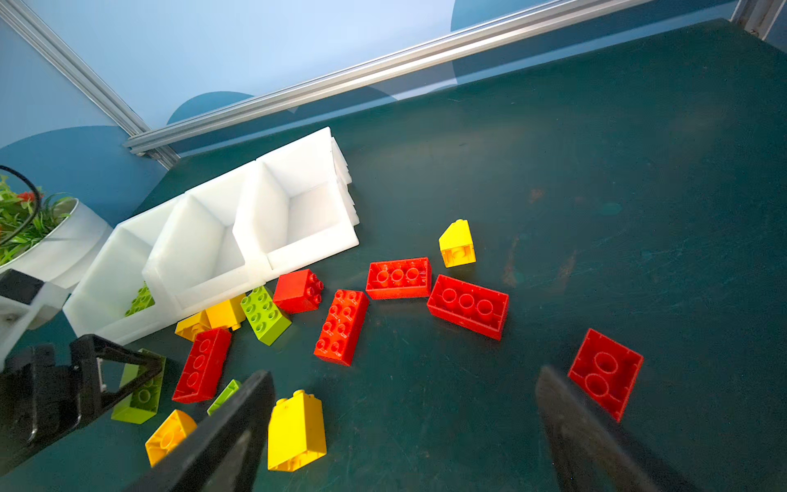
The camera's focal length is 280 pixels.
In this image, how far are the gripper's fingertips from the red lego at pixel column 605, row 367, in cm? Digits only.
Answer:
18.1
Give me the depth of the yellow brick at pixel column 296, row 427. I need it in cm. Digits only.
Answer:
21.4
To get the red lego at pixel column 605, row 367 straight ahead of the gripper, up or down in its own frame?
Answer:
down
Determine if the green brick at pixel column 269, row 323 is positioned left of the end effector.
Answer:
yes
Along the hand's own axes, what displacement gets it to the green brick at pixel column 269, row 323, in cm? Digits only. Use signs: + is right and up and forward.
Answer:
-13.4, -13.5, 16.4
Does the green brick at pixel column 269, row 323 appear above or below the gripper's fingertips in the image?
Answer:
above
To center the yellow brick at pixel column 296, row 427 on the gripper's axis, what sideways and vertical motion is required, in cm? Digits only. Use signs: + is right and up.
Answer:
-7.5, -13.9
